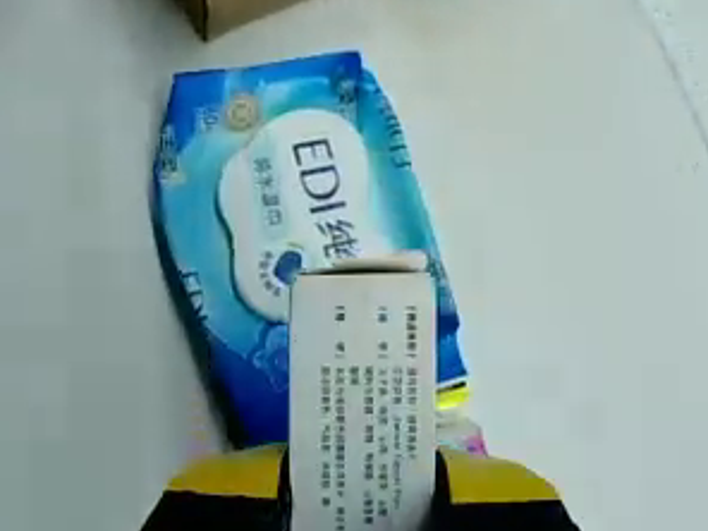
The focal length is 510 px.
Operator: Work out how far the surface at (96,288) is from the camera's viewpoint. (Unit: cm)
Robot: 22.9 centimetres
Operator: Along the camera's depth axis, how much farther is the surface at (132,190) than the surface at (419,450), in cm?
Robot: 15.2 centimetres
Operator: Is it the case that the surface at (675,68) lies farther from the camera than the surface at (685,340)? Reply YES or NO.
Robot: YES
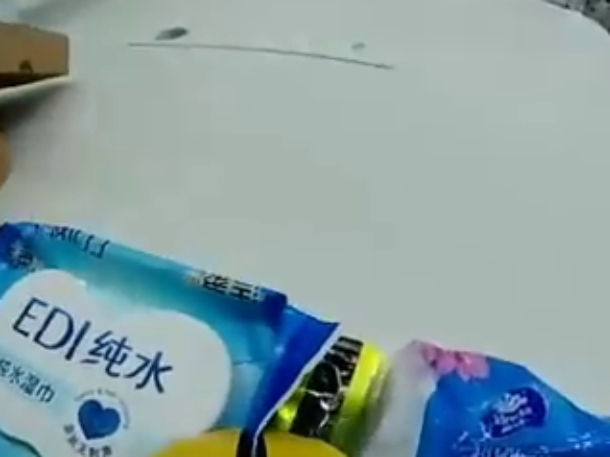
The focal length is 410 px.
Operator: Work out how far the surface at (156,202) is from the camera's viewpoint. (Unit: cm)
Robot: 22.3 centimetres
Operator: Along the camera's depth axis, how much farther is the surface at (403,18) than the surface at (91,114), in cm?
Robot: 16.3 centimetres
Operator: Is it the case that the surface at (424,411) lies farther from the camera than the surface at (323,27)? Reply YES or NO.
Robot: NO
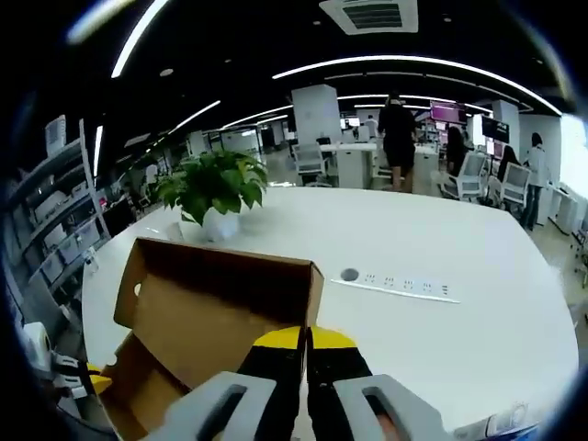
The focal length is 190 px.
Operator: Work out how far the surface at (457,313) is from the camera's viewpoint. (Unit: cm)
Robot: 25.5 centimetres
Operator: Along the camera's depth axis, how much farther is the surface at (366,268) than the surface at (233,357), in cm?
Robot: 27.0 centimetres
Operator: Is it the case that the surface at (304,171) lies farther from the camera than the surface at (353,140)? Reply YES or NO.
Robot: NO
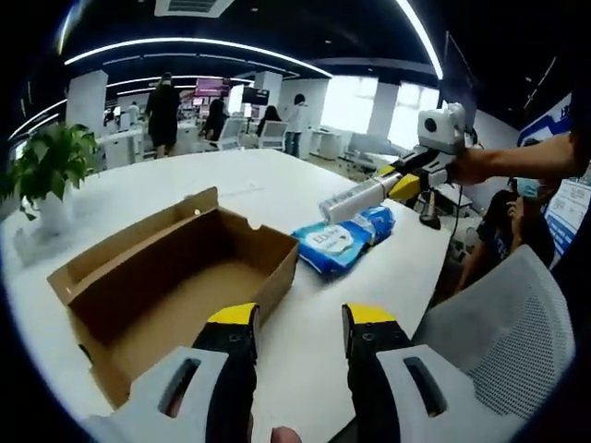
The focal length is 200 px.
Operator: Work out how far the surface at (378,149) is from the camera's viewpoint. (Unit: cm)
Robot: 430.8 centimetres
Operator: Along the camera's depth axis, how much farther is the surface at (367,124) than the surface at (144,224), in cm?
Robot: 438.7 centimetres
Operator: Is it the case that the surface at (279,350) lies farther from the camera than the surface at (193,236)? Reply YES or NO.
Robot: NO
